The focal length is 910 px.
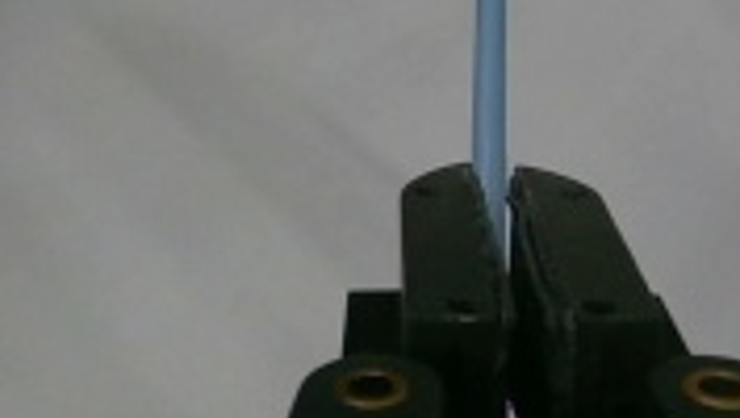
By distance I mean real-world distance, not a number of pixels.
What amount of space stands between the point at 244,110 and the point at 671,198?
0.12m

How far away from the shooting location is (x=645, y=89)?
225mm

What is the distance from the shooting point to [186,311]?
0.731 ft

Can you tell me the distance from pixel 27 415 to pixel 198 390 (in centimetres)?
4.2

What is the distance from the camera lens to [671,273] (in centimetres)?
19.8

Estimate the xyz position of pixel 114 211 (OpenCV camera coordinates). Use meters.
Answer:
(-0.067, 0.000, 0.245)

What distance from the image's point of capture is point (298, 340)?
0.693ft

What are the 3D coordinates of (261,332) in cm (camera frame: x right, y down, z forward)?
(-2.5, 2.9, 21.5)

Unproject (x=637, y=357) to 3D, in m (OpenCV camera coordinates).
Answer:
(0.021, 0.012, 0.071)

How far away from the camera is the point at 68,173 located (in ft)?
0.84

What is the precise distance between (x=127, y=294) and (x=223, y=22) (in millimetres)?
90

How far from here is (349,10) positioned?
0.867 ft

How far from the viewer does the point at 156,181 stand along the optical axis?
0.25 meters

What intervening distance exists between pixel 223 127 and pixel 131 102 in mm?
32

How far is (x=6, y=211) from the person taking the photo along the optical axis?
0.833 feet

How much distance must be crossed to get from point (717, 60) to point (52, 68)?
192 millimetres

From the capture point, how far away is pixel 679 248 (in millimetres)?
201
